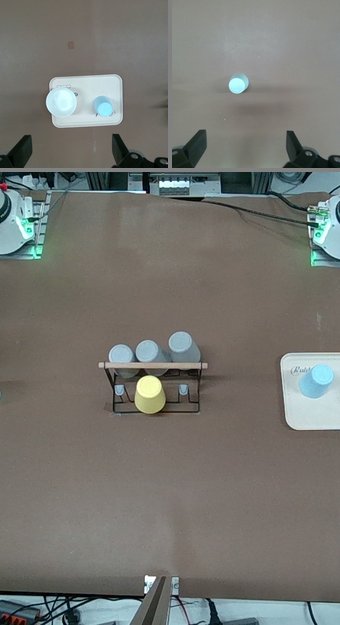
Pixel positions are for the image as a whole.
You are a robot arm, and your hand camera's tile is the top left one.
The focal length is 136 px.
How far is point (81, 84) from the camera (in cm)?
57.5
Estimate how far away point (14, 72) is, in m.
0.569
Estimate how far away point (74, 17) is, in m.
0.544
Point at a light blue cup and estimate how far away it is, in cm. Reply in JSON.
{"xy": [102, 105], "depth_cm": 49.6}
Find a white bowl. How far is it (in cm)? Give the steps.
Position in the image: (61, 102)
Opposite edges: (46, 102), (76, 102)
Apparent size = 76 − 46 = 30 px
Physical size ≈ 11.9 cm
Depth = focal length × physical size ÷ apparent size = 136 × 11.9 ÷ 30 = 53.9 cm
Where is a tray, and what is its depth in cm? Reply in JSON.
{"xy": [87, 82], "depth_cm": 57.3}
